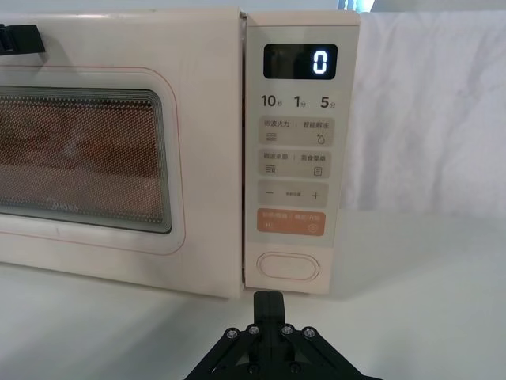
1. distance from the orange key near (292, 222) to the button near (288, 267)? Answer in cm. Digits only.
4.7
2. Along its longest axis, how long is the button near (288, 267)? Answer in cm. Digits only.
5.8
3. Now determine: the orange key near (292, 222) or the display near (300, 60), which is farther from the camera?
orange key
